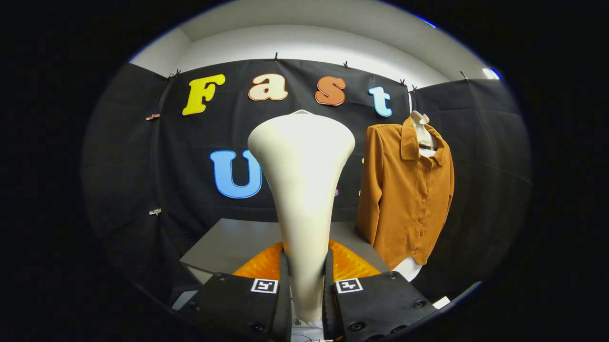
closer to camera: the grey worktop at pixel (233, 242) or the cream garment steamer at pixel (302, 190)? Closer: the cream garment steamer
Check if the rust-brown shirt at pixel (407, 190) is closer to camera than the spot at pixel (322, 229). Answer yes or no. No.
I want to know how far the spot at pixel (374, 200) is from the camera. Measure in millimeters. Looks like 389 millimeters.
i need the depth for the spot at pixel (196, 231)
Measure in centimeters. Somewhere near 80.8 centimeters.
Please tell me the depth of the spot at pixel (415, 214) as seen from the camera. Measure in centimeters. Roughly 41.2 centimeters.
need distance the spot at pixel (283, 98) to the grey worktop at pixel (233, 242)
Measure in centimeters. Close to 86.2 centimeters.
